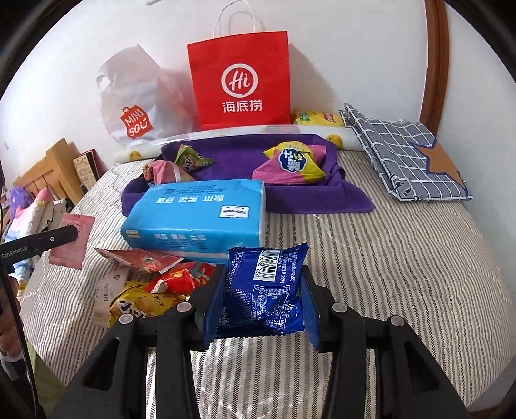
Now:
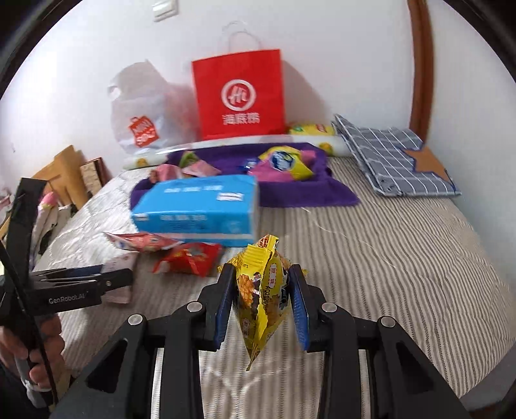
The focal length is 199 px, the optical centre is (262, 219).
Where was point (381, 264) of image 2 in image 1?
[396, 283]
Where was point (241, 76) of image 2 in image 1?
[242, 60]
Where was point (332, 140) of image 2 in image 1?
[341, 132]
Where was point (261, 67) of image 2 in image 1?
[265, 50]
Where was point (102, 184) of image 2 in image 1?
[96, 178]
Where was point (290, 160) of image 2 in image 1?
[301, 160]
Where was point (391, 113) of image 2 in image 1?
[402, 104]
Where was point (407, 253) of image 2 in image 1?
[422, 269]
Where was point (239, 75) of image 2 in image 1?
[241, 59]
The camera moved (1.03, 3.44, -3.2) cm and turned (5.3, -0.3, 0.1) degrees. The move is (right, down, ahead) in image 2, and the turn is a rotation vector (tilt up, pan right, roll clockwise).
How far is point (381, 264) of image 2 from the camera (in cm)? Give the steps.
Match in image 1: (396, 283)
Lens distortion: too large to triangulate
Depth ≈ 19.7 cm
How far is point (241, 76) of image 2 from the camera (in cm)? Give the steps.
Match in image 1: (242, 60)
Lens distortion: too large to triangulate
Depth ≈ 39.0 cm
